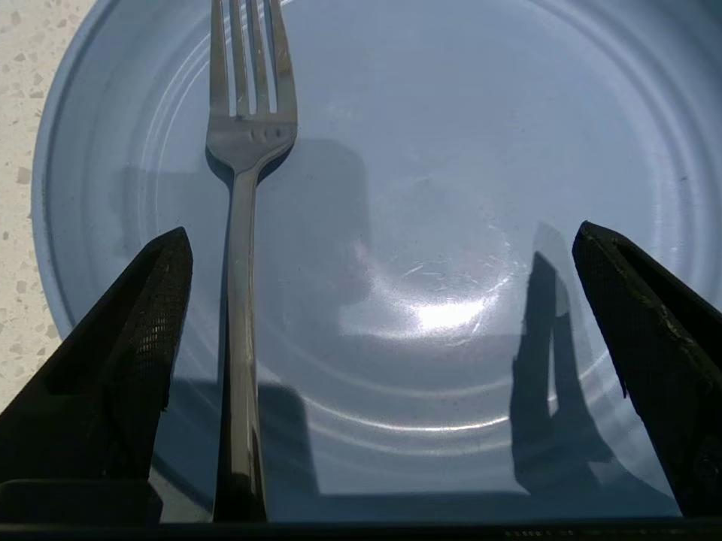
Let me check the distance from the fork at pixel (x=241, y=225) to the spot at (x=473, y=385). A rough figure will do.
Answer: ~8 cm
How far back from the lens is the fork at pixel (x=241, y=225)? A rough figure will do.
Answer: ~13 cm
Distance between the spot at (x=678, y=67) and the spot at (x=400, y=310) please
A rough figure will do.
Answer: ~12 cm
is the spot at (x=368, y=176) nearer to camera compared to the spot at (x=305, y=397)
Answer: no
How far off is the spot at (x=368, y=176) from the spot at (x=305, y=397)? A rough figure will do.
Answer: ~7 cm
Depth of the spot at (x=678, y=67) from the viewer? A rough figure will do.
Answer: ~16 cm
What depth would a depth sensor at the camera report for the spot at (x=400, y=310)? A rough figure will do.
Answer: ~13 cm
Quick one: depth of the spot at (x=62, y=153)? A rough figure will do.
Answer: ~12 cm
